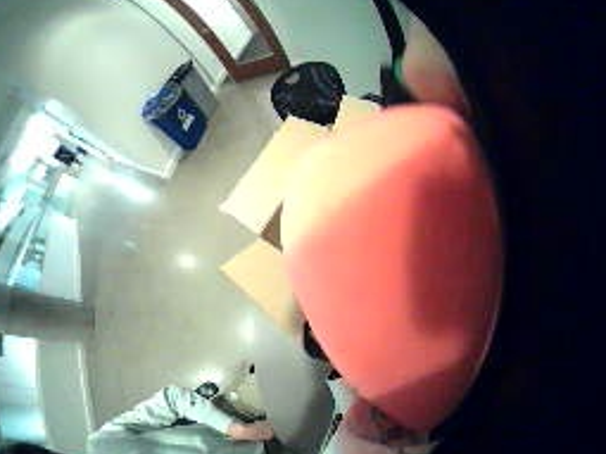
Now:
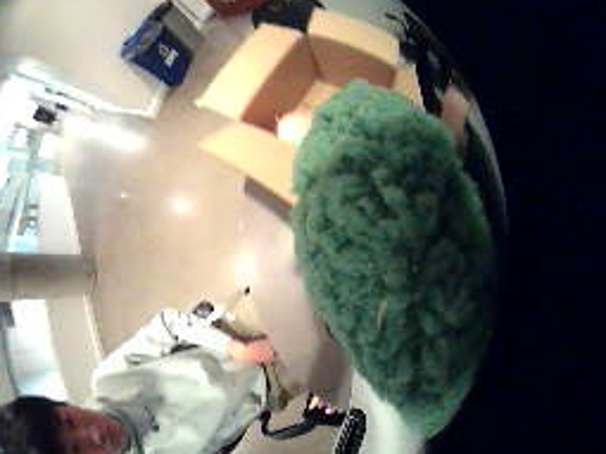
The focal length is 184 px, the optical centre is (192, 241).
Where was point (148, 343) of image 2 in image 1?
[149, 415]
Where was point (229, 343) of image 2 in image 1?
[231, 424]
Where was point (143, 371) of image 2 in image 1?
[143, 439]
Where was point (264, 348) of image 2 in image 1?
[265, 428]
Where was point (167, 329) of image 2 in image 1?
[169, 405]
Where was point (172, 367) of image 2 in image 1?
[172, 437]
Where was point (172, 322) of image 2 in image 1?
[175, 399]
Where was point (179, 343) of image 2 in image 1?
[180, 418]
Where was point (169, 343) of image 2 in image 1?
[171, 417]
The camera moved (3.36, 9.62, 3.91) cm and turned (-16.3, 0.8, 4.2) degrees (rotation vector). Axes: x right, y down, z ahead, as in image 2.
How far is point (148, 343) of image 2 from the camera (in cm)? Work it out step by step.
Same point in image 1: (149, 415)
Lens distortion: too large to triangulate
Estimated depth: about 54.0 cm
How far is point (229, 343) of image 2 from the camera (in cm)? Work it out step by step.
Same point in image 1: (231, 424)
Lens distortion: too large to triangulate
Estimated depth: about 49.9 cm
